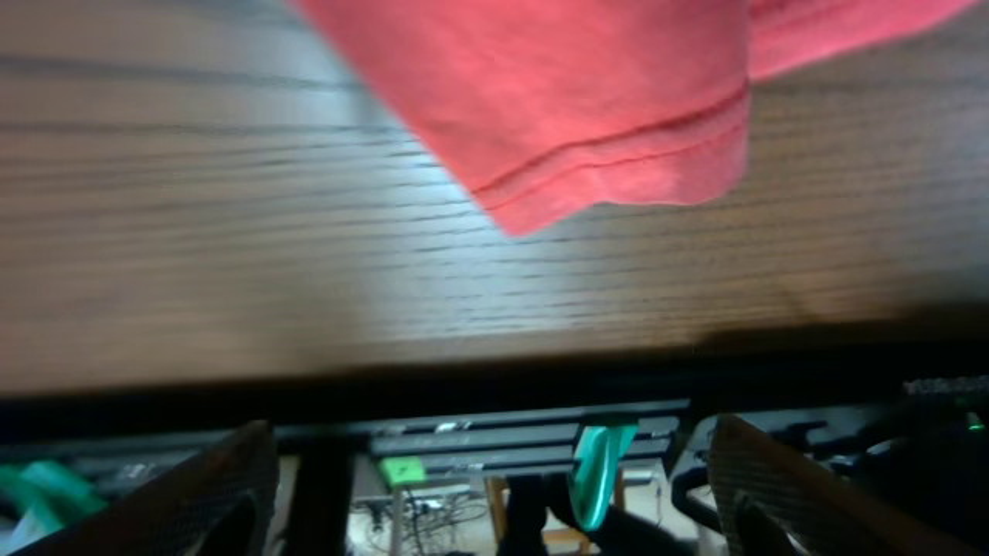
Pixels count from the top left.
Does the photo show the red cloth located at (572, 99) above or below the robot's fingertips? Above
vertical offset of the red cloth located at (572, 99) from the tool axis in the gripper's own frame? Up by 60 mm
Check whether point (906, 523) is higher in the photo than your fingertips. No
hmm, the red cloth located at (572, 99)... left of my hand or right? Right
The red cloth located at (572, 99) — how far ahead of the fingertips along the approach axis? 55 mm
